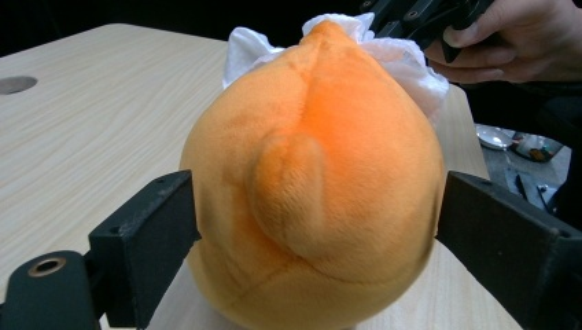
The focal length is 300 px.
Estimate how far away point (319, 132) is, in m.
0.078
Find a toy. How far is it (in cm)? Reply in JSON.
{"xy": [309, 186], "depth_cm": 7.3}
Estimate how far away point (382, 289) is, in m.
0.085
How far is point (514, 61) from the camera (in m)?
0.215
